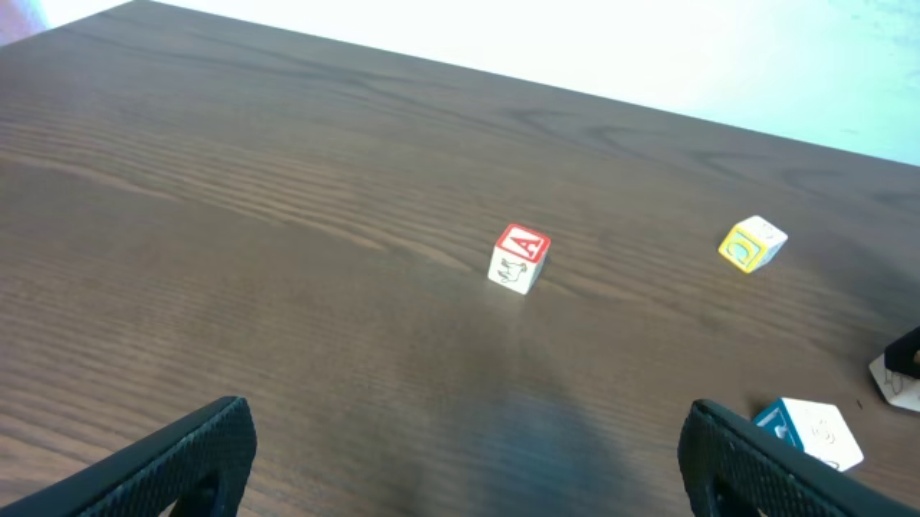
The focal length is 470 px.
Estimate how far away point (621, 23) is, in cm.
54.3
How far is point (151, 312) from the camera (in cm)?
27.2
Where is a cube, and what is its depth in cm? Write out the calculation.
Location: (755, 239)
Edges: (736, 265), (767, 223)
Size in pixels = √((767 - 736)² + (265 - 223)²) = 52 px
Real size ≈ 4.0 cm
Depth = focal length · real size / size in pixels = 470 · 4.0 / 52 = 36.2 cm
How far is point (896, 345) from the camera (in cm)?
28.7
